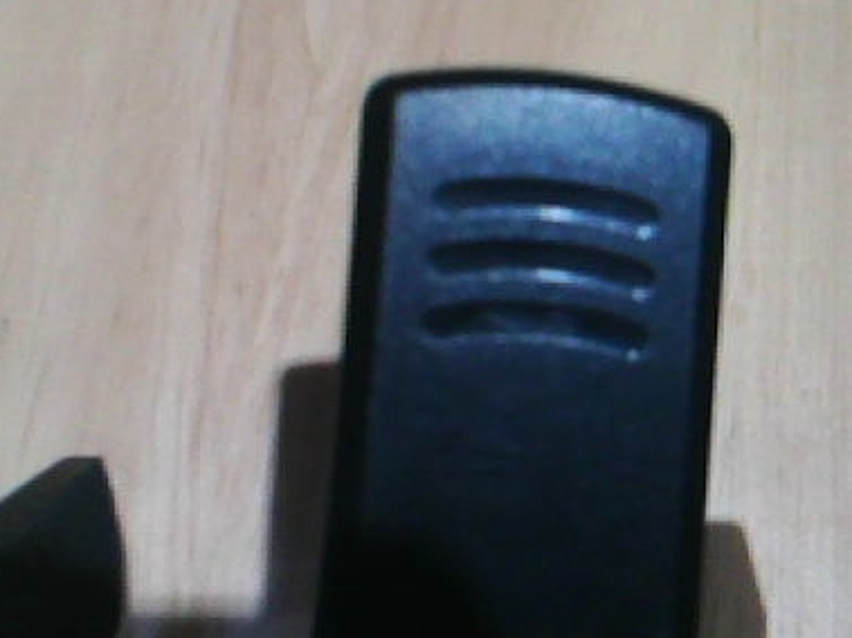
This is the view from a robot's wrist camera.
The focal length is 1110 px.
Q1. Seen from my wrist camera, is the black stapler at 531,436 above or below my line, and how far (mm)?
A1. Up 28 mm

